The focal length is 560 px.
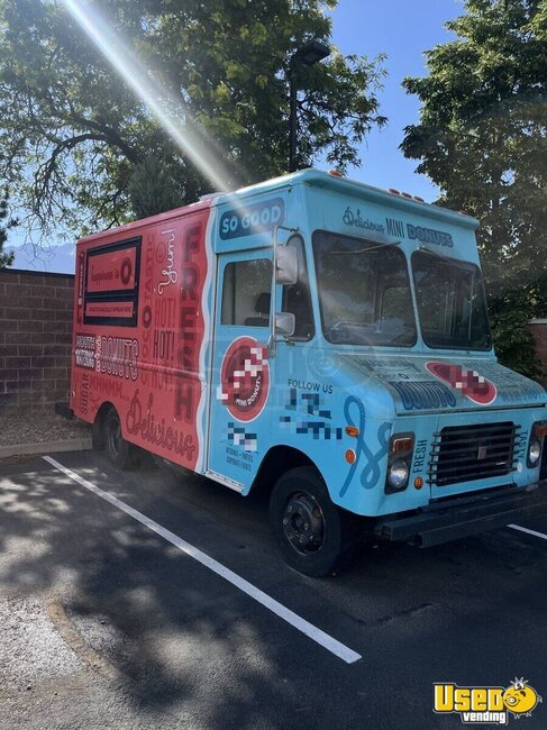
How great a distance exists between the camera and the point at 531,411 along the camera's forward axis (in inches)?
179

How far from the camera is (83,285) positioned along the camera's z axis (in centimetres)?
788

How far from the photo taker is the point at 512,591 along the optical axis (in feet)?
13.8

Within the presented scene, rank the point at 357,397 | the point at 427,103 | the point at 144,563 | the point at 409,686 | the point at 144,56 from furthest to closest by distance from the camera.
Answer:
the point at 427,103, the point at 144,56, the point at 144,563, the point at 357,397, the point at 409,686

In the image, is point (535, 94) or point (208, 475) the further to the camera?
point (535, 94)

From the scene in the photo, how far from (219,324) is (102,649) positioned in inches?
107

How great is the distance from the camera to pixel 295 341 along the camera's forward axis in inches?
164

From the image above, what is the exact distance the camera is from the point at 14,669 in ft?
9.99

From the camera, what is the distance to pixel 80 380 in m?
7.95

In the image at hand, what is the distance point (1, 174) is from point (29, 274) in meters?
4.72

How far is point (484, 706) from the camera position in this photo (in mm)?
2938

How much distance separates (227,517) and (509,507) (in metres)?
2.62

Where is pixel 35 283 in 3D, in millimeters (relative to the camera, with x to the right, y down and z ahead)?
(-3984, -1362, 9391)

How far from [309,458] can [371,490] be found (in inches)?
25.0

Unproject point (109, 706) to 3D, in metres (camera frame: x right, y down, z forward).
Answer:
(-0.81, 1.69, 2.78)

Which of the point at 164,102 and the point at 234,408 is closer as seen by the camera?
the point at 234,408

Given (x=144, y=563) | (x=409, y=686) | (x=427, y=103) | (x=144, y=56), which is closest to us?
(x=409, y=686)

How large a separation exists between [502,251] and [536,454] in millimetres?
8781

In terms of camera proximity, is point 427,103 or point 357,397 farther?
point 427,103

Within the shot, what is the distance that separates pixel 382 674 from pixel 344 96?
12.1 meters

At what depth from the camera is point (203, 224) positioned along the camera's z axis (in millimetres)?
5254

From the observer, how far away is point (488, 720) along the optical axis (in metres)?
2.84

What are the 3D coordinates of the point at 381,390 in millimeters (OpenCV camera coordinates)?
(706, 165, 3674)
